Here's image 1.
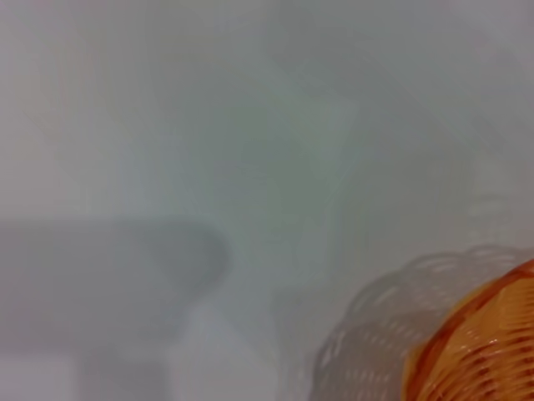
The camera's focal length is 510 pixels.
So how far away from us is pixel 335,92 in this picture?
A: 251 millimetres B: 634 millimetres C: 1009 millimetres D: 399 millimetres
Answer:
A
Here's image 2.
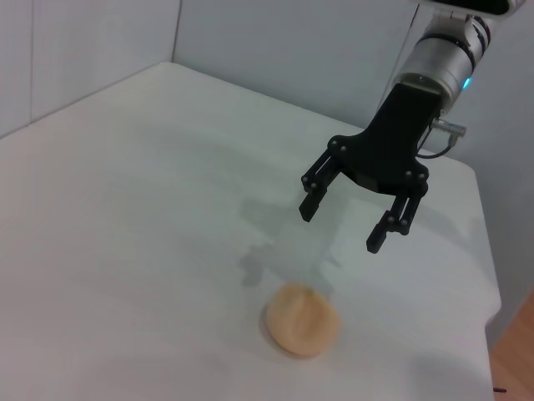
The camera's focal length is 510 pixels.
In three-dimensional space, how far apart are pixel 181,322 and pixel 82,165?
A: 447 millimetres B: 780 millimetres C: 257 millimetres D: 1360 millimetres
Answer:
C
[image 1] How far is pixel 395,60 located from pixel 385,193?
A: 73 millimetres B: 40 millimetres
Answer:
A
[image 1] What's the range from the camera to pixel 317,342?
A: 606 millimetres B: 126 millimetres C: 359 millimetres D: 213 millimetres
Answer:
D
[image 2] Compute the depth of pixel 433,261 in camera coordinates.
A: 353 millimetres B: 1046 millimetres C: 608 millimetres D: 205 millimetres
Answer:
C
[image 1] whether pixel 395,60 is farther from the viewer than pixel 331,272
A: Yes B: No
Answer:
A
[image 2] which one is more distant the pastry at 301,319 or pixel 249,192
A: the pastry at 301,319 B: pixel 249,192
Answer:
B
